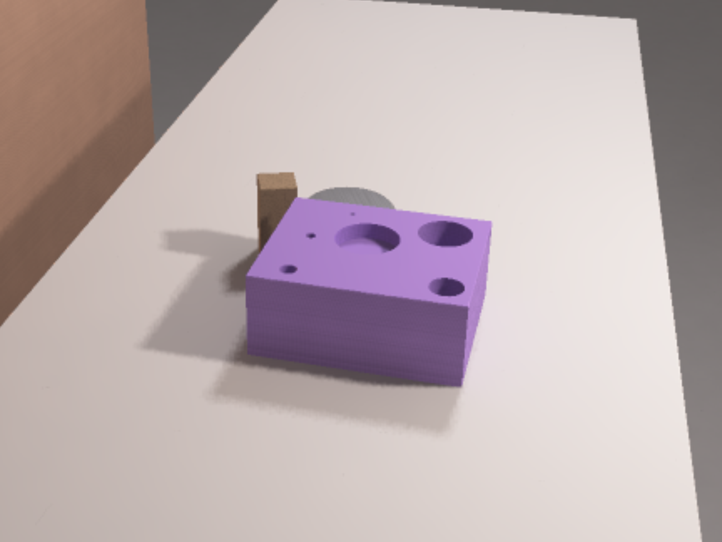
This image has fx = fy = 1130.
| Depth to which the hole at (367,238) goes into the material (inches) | 0.5 |
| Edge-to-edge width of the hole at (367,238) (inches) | 2.0 |
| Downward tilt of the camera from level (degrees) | 30 |
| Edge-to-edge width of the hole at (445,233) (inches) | 1.7 |
